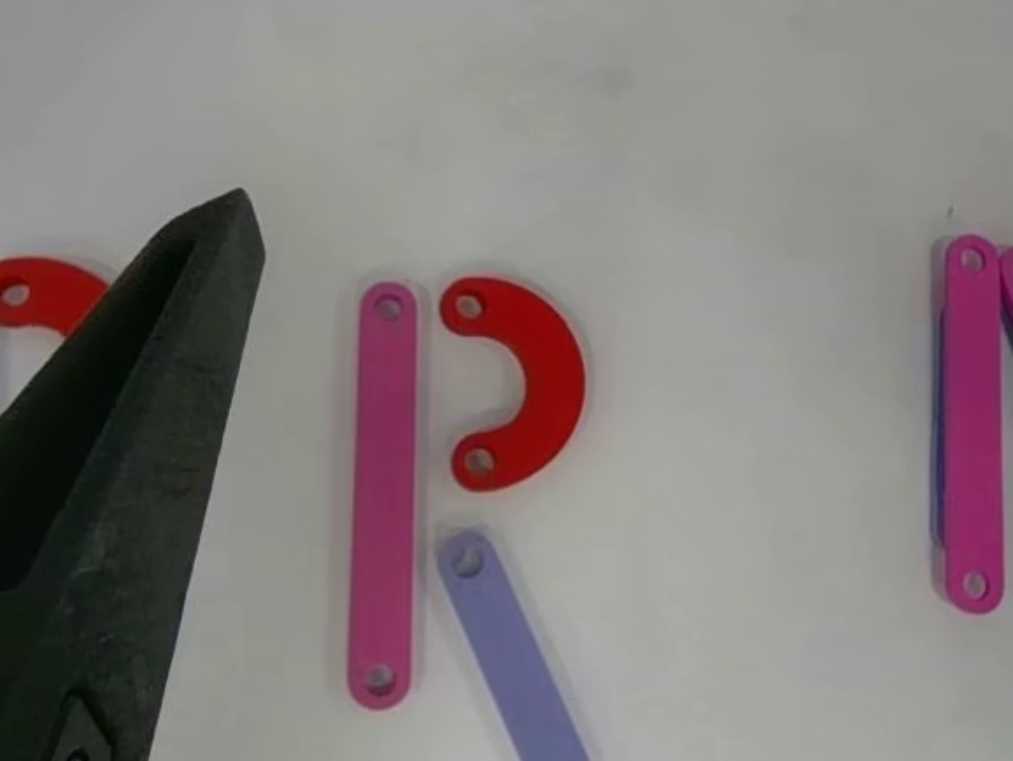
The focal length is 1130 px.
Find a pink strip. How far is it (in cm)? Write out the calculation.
Pixel: (382, 556)
Edges: (378, 709), (392, 283)
Size in pixels = √((392 - 378)² + (709 - 283)²) = 426 px
Actual size ≈ 12.9 cm
Distance = focal length × actual size / size in pixels = 1130 × 12.9 / 426 = 34.2 cm
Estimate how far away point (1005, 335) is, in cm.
40.6
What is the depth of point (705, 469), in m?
0.37
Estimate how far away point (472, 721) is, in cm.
33.7
